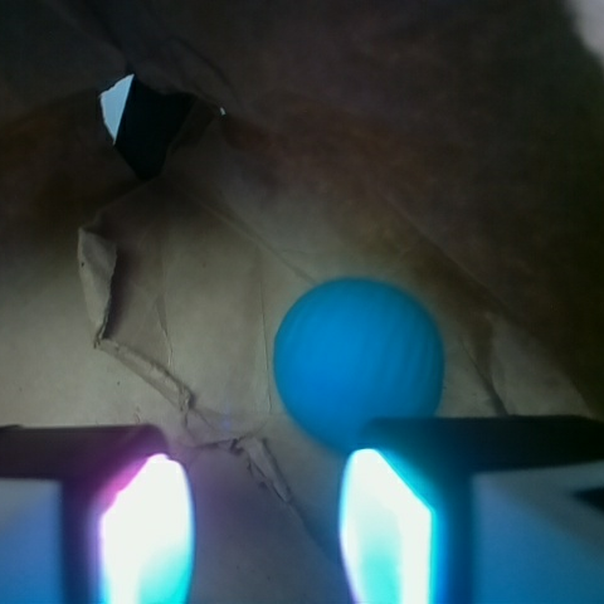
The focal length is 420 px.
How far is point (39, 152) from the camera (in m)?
0.117
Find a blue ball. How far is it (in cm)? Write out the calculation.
Location: (357, 359)
Edge pixels: (280, 392), (434, 323)
Apparent size = √((434 − 280)² + (392 − 323)²) = 169 px
True size ≈ 3.9 cm
Distance = focal length × true size / apparent size = 420 × 3.9 / 169 = 9.7 cm
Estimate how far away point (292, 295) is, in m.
0.124
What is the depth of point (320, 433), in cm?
9.7
